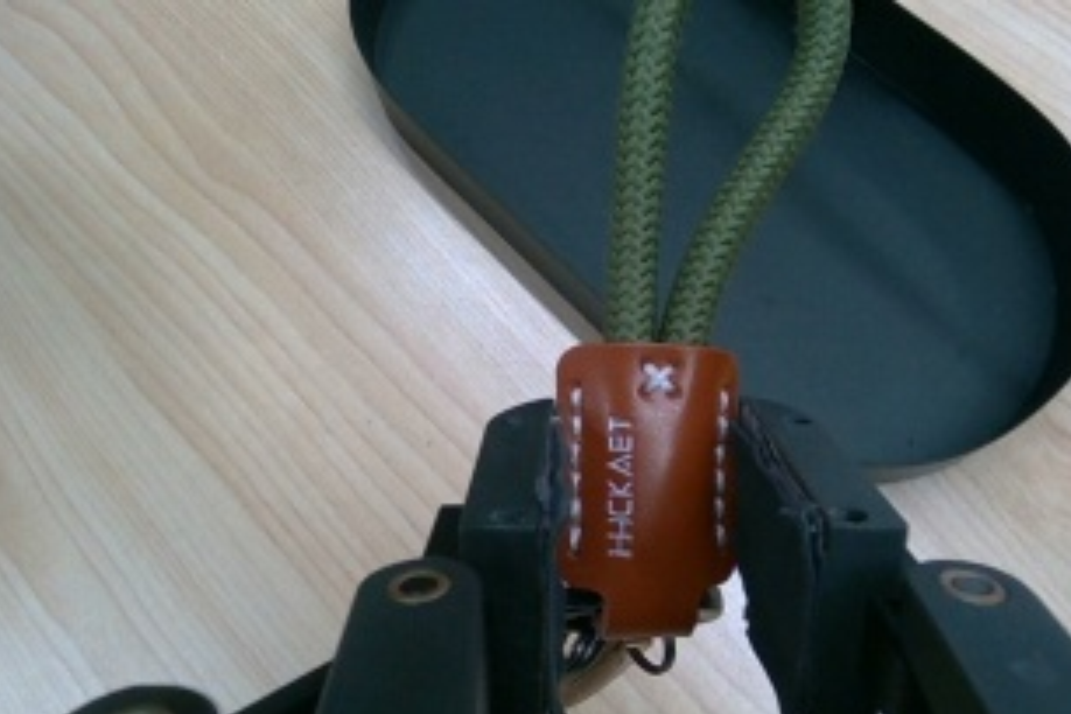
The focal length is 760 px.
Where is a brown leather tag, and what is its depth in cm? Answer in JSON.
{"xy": [649, 393], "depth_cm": 9.6}
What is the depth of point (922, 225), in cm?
27.0
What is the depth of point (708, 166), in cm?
28.2
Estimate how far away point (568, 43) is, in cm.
30.2
